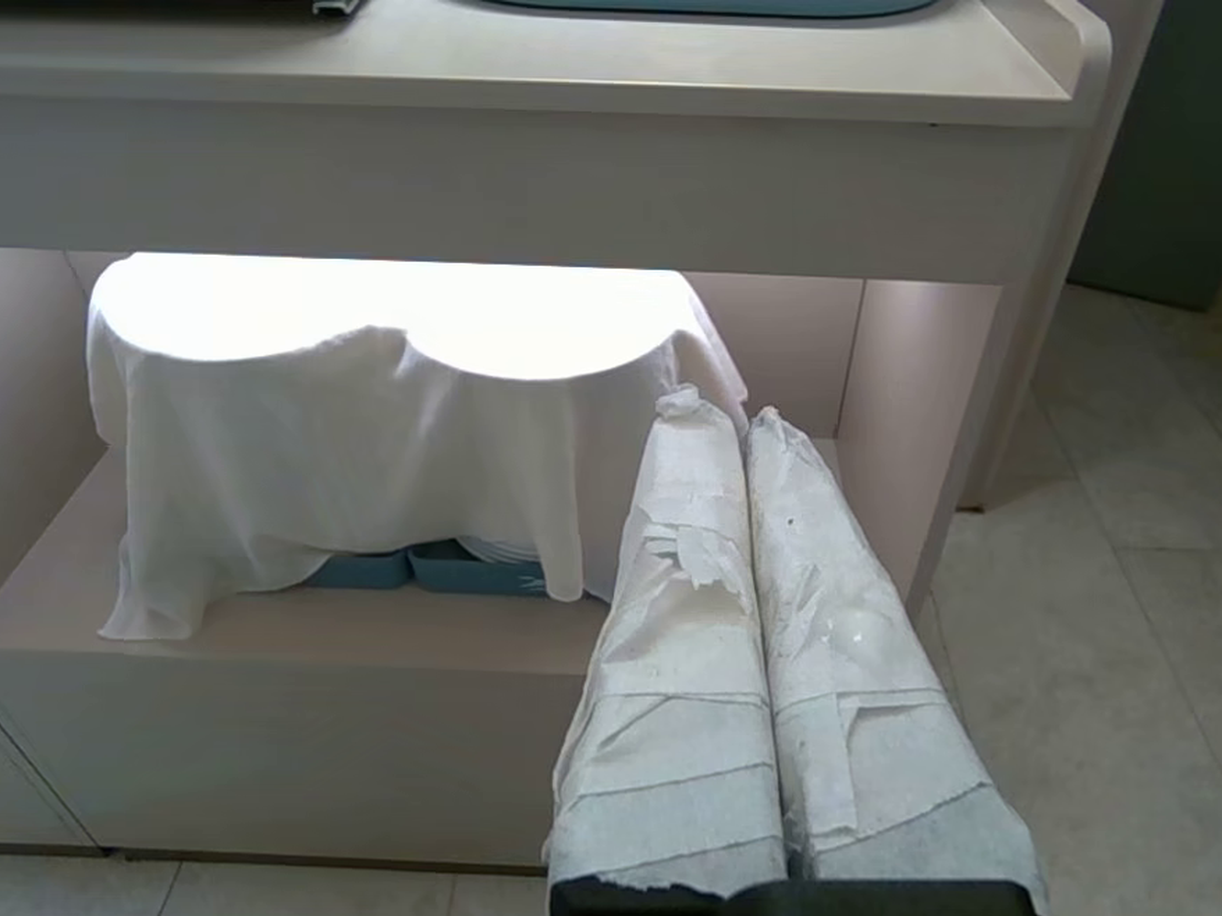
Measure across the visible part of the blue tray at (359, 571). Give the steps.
Actual span ≈ 9.5 cm
Endpoints: (311, 575), (411, 568)
Span in the image = √((411 − 311)² + (575 − 568)²) = 100 px
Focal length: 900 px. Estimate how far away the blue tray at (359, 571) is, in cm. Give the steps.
Depth = focal length × actual span / span in the image = 900 × 9.5 / 100 = 85.5 cm
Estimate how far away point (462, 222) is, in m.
0.52
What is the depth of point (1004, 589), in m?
1.43
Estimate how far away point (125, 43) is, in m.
0.49
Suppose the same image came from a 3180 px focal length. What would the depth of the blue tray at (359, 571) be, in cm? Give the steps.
Depth = focal length × actual span / span in the image = 3180 × 9.5 / 100 = 302.1 cm
